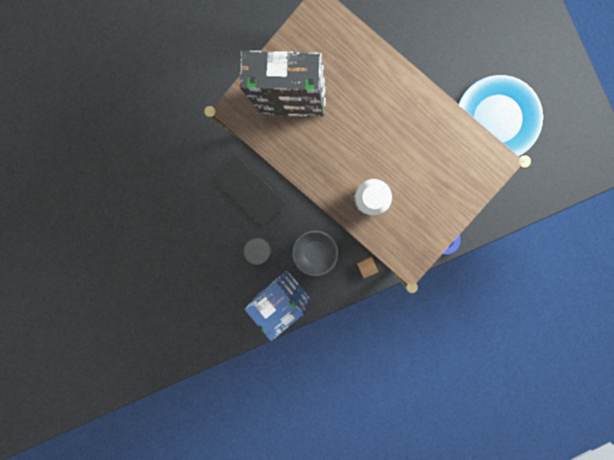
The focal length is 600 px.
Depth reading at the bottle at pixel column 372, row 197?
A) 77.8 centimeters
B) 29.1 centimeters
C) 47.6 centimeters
A

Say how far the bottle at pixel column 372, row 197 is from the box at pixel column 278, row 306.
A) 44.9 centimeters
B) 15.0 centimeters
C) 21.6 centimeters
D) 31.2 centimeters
D

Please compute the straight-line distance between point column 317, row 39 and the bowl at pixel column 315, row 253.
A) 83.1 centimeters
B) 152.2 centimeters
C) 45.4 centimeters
C

